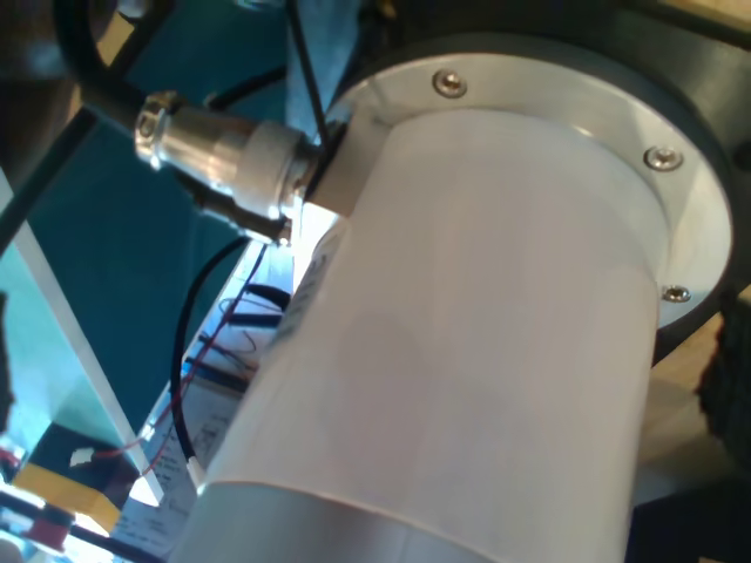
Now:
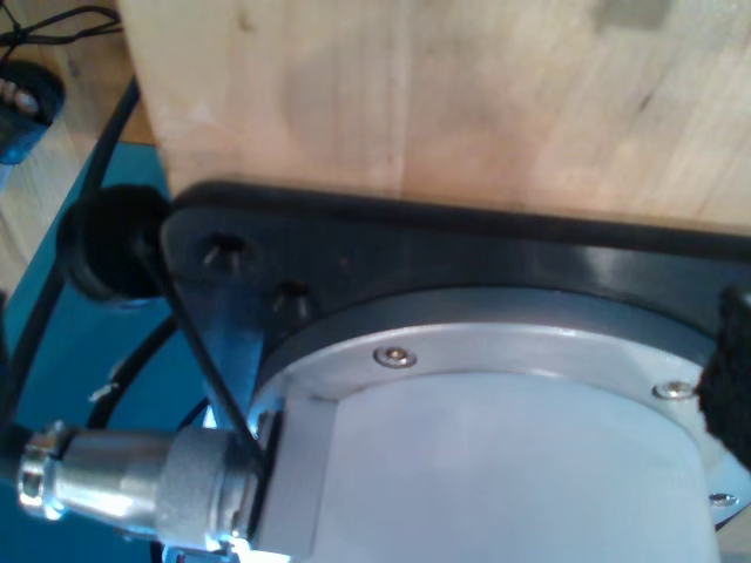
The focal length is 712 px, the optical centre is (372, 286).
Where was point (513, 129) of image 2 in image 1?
out of view
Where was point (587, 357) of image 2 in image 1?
[599, 104]
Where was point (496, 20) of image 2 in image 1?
out of view
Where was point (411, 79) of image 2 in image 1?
out of view
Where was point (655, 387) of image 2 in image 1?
[646, 153]
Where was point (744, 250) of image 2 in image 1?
[744, 46]
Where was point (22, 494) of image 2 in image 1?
[137, 134]
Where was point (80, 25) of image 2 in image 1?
out of view
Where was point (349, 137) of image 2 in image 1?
out of view
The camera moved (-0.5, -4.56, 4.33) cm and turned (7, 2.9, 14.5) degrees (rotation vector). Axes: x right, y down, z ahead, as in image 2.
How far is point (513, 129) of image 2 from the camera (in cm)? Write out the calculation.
Same point in image 1: out of view, so can't triangulate
Depth by eye ≈ 11.6 cm
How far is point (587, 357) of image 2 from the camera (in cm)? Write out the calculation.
Same point in image 1: (599, 104)
Lens distortion: small
With the camera's turn undone = (599, 104) rotated by (-7, -2.9, -14.5) degrees = (515, 151)
Disparity in y = 151 − 357 = -206 px
Pixels from centre = 151 − 286 = -135 px
Depth = (focal length × move down − pixels from centre × move ahead) / disparity = (712 × (-4.56) − (-135) × 4.33) / (-206) = (-3246.72 − (-584.55)) / (-206) = -2662.17 / (-206) = 12.9 cm
